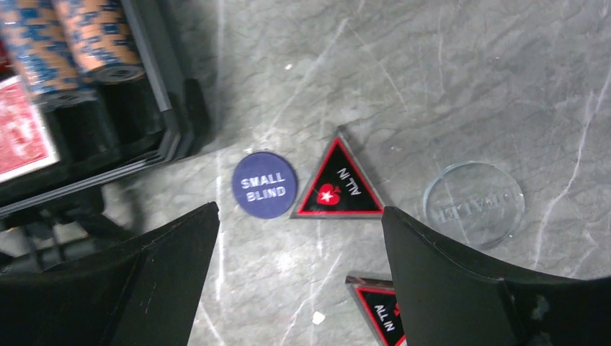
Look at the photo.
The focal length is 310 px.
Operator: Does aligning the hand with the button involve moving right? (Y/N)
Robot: N
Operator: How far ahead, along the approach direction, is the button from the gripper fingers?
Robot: 2.1 in
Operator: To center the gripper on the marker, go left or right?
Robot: right
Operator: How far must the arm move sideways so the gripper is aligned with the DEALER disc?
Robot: right 4.3 in
